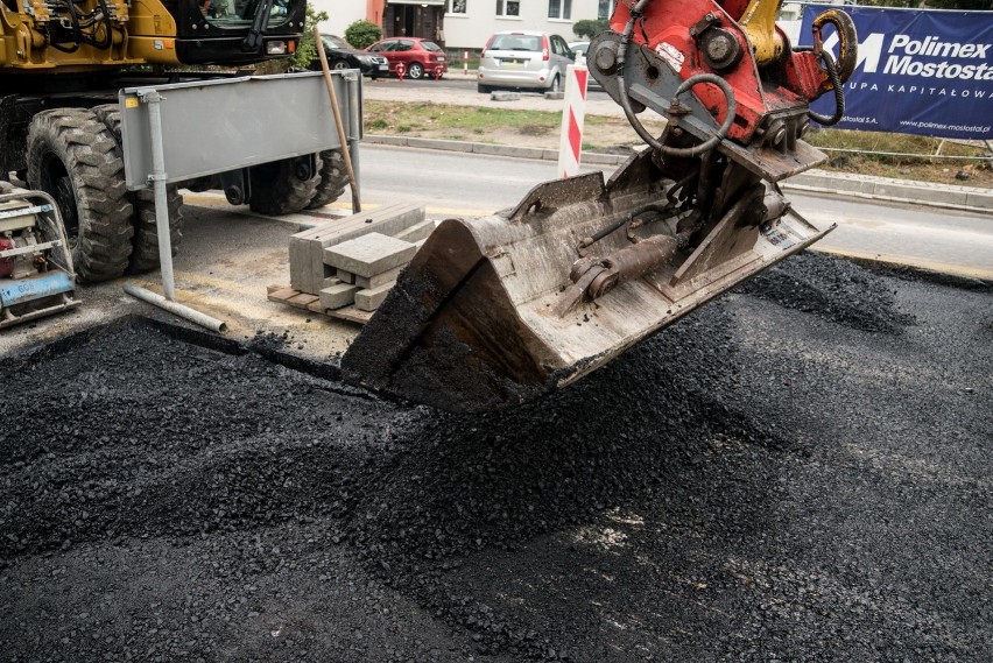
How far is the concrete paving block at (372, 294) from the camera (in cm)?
632.4
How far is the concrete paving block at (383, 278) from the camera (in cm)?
641.8
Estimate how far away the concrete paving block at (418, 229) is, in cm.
734.4
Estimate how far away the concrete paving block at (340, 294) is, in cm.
639.5
